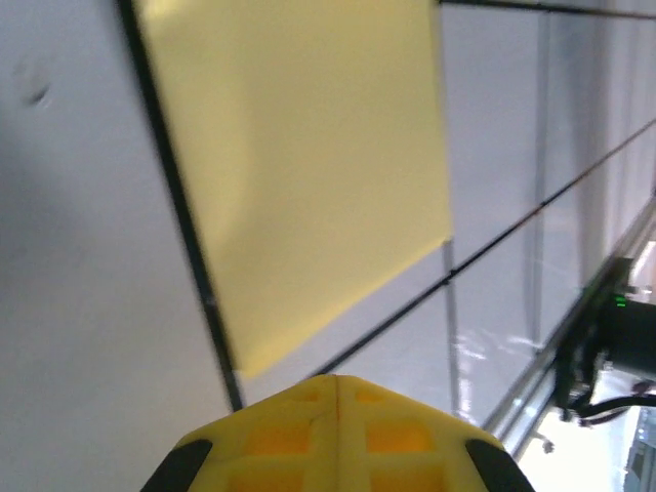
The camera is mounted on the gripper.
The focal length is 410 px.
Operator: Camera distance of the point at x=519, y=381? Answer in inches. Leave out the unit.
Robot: 9.6
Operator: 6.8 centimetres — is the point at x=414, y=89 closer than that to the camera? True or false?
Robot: False.
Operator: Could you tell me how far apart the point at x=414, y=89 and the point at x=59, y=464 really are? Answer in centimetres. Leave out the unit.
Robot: 13.2
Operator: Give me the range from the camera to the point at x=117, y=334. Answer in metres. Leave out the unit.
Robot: 0.076
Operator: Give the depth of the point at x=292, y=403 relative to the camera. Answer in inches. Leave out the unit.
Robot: 3.0
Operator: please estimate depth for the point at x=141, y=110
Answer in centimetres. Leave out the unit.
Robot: 7.4
